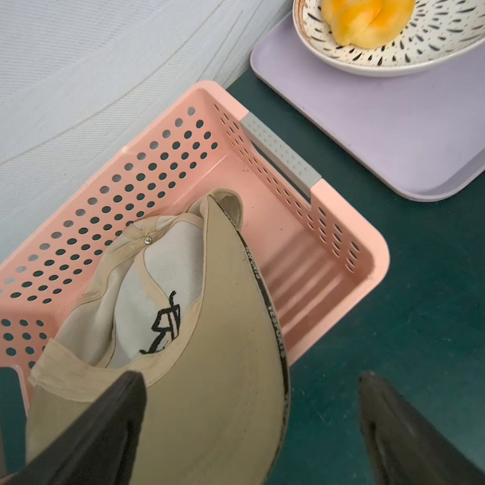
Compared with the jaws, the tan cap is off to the left.
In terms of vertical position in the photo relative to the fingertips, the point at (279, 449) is further down.
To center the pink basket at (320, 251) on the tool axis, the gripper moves 61 millimetres to the right and 31 millimetres down.
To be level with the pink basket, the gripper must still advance 141 millimetres.
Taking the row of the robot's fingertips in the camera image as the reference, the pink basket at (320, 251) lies above it.
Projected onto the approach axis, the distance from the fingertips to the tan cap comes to 32 millimetres.
